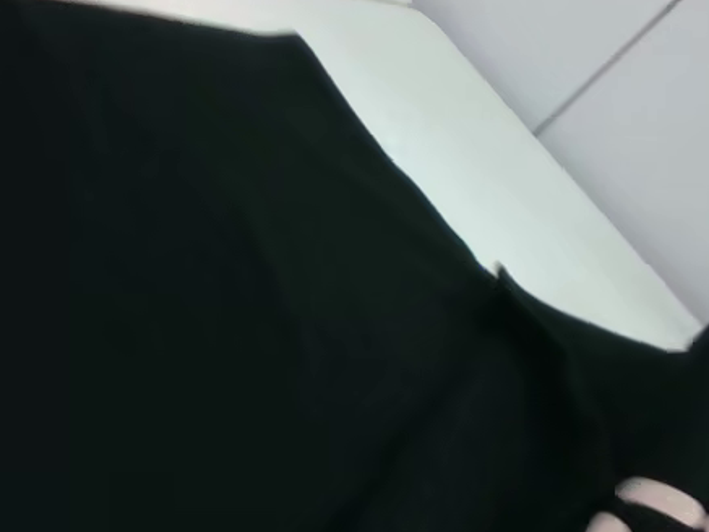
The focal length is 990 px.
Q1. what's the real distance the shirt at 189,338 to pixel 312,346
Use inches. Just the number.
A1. 2.7

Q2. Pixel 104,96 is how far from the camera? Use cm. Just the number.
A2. 43.7

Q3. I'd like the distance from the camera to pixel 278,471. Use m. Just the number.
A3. 0.353

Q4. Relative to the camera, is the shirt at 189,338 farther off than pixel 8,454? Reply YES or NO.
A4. YES

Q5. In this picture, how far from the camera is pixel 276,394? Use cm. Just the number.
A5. 38.0

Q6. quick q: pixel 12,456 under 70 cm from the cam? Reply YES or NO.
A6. YES

